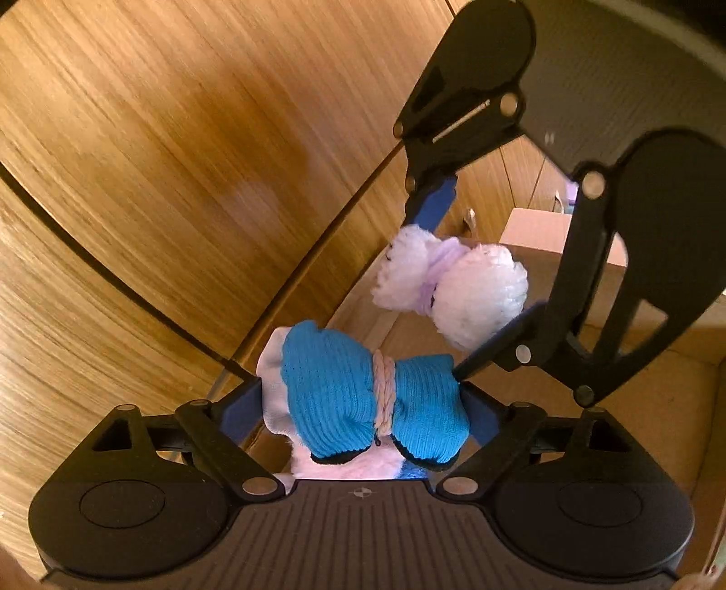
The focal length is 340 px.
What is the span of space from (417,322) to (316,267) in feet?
0.254

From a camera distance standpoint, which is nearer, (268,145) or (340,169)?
(268,145)

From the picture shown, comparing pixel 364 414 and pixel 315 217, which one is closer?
pixel 364 414

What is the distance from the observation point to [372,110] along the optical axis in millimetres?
202

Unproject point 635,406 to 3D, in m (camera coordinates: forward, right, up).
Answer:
(0.129, 0.142, -0.052)

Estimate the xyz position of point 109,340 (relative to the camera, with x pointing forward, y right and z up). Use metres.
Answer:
(0.137, -0.132, -0.017)

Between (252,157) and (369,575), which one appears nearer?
(369,575)

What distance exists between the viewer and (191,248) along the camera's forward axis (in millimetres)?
155

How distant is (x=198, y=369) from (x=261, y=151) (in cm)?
13.0

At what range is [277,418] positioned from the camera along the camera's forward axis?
4.63 inches

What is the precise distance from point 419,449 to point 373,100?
212mm

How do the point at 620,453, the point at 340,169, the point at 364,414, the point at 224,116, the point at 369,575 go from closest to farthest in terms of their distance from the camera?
the point at 369,575, the point at 620,453, the point at 364,414, the point at 224,116, the point at 340,169

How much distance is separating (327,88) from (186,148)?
0.307 feet

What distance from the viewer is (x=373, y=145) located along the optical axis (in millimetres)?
215

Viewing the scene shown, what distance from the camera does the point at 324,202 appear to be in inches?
8.03

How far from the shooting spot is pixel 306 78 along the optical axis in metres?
0.161

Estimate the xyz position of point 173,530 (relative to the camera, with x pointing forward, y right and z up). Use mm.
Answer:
(43, -34, -40)

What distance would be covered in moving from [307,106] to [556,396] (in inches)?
8.54

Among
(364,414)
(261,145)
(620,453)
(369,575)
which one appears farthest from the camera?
(261,145)

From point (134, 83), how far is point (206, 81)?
3.8cm

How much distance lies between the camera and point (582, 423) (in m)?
0.076

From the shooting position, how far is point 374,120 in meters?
0.207

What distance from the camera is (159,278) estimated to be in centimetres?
14.8
